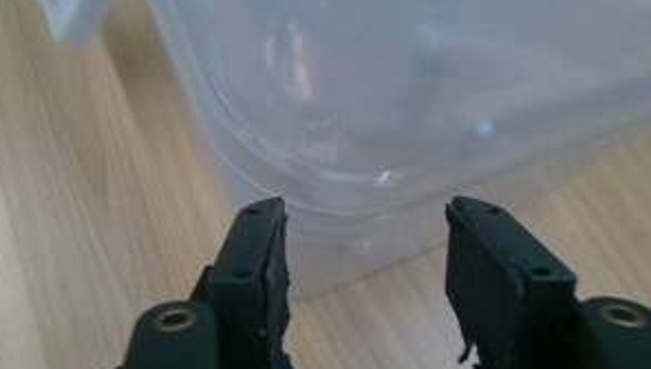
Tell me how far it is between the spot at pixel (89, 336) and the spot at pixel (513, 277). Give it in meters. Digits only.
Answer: 0.176
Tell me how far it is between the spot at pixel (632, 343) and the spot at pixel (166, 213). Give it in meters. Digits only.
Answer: 0.193
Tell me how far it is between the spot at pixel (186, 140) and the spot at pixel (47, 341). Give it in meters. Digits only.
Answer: 0.105
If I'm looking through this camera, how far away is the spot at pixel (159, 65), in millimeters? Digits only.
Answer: 253
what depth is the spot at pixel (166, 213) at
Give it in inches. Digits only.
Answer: 8.6
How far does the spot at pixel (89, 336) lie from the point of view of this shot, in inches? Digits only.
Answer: 7.5
